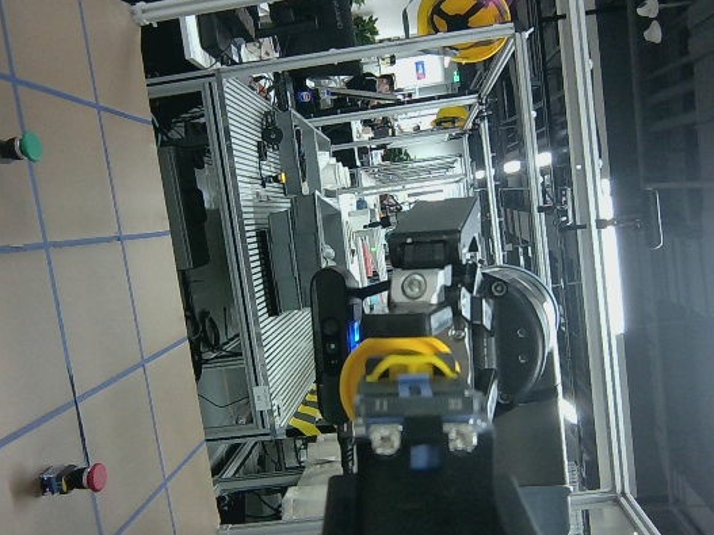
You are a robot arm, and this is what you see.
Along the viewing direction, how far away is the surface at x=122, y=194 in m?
1.21 m from the camera.
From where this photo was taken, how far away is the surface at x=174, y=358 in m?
Around 1.34 m.
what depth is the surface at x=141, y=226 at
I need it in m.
Close to 1.27 m.
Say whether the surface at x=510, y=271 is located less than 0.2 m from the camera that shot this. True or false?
false
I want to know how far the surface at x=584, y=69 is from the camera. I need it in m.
That's 1.36 m.
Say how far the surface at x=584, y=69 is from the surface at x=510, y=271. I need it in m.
It comes to 1.11 m.
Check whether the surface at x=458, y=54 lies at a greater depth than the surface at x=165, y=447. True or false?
true
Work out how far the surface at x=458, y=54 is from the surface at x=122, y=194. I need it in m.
approx 1.29 m
